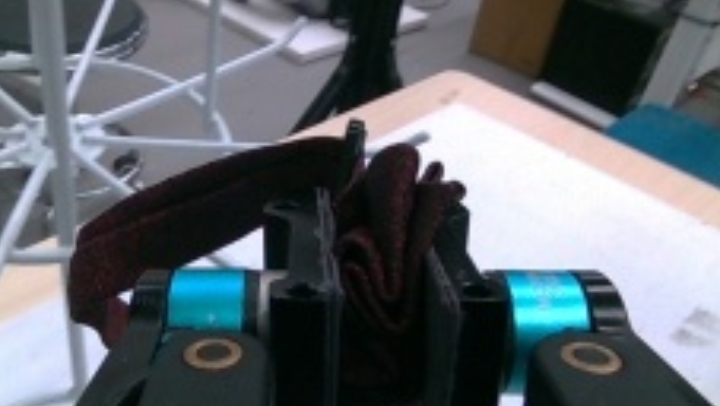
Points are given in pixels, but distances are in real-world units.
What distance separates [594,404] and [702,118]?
2.665 metres

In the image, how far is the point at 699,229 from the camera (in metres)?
0.604

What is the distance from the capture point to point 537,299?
8.7cm

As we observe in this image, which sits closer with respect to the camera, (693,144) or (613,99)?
(693,144)

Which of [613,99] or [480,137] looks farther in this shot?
[613,99]

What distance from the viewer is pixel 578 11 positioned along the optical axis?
2.250 m

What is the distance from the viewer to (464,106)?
2.361ft

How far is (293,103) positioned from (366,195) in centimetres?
197.5

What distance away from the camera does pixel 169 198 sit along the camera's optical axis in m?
0.133

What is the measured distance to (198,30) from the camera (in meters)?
2.313

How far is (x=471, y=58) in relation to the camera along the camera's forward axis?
2.508 metres

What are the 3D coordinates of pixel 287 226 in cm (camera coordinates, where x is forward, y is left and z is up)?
(10.4, 1.1, -0.4)

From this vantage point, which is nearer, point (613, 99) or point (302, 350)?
point (302, 350)

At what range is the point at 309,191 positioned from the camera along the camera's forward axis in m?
0.128

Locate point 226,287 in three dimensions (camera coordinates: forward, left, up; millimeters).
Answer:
(86, 17, -11)

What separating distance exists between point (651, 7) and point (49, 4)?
232.8 cm

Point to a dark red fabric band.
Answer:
(379, 239)
